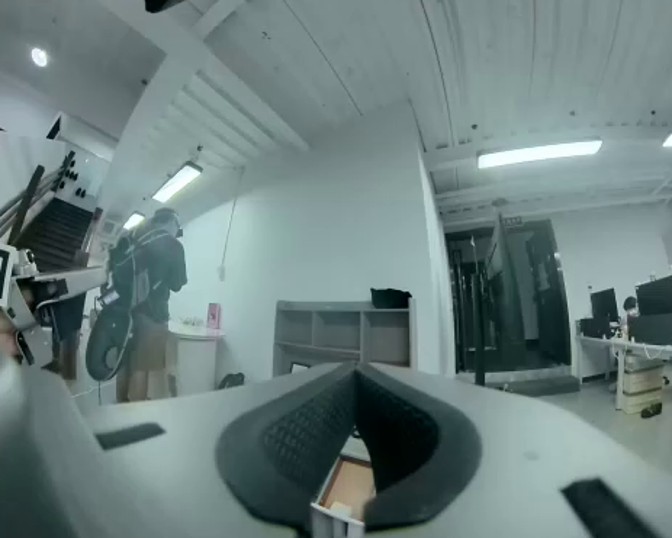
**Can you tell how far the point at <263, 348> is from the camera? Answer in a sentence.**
The camera sees the point at <263, 348> at a depth of 1.65 m.

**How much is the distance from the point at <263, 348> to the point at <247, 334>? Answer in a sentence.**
The 3D distance between the point at <263, 348> and the point at <247, 334> comes to 0.23 m.

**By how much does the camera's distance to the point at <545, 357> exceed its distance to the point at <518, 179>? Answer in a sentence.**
The camera's distance to the point at <545, 357> is greater than its distance to the point at <518, 179> by 0.53 m.

